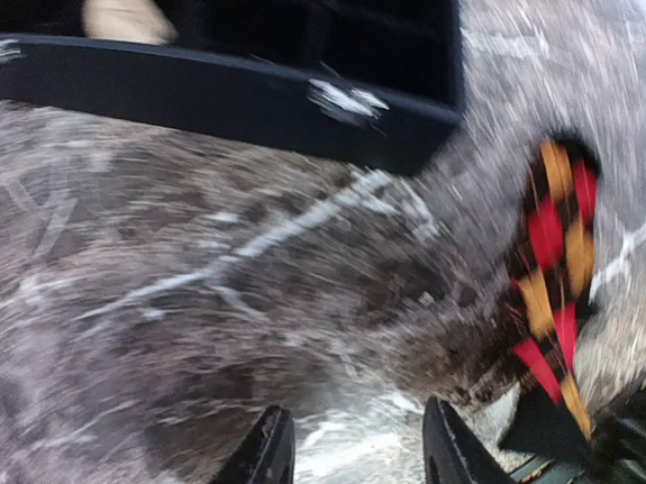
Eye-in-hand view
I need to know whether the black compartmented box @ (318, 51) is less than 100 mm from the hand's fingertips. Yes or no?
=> No
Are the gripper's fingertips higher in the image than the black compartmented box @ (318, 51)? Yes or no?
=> No
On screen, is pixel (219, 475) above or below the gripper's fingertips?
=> Below
